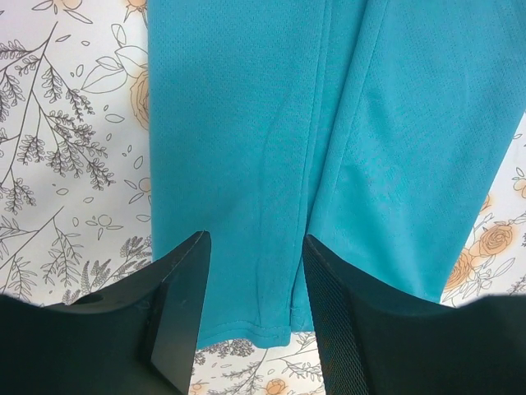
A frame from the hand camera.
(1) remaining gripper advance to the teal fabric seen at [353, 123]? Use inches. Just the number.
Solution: 3
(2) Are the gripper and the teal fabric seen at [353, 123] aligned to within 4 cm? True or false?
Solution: False.
